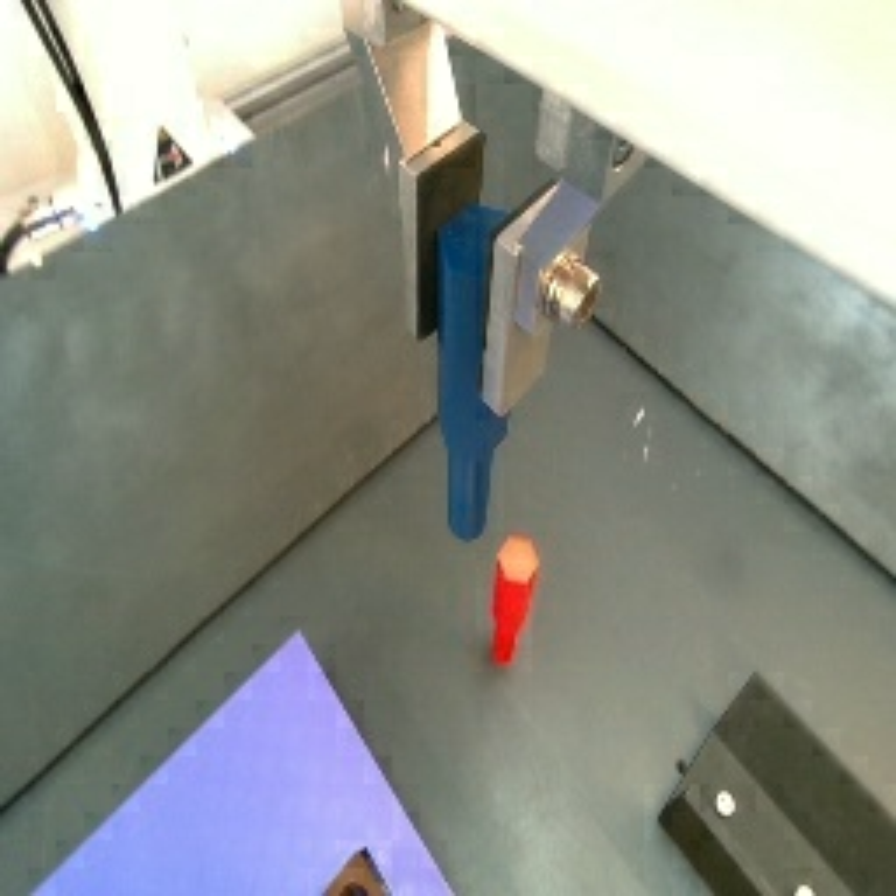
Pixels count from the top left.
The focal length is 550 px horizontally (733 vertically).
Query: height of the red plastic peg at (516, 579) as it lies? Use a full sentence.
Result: The red plastic peg at (516, 579) rises 4.0 inches from the tabletop.
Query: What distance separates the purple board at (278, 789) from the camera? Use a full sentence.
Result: Measured from the camera, the purple board at (278, 789) is 11.6 inches away.
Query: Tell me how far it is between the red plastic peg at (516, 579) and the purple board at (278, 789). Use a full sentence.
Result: The red plastic peg at (516, 579) and the purple board at (278, 789) sit about 6.1 inches from each other.
